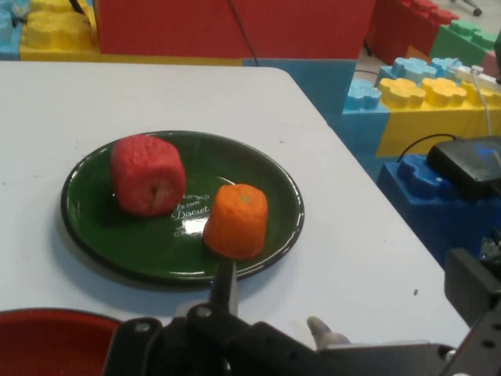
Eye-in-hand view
Would you say the red fruit is wider than 5 in? True or false? -> False
how far between the red fruit at pixel column 149, row 178 and the green plate at pixel column 157, row 250
Use inches. -> 2.6 in
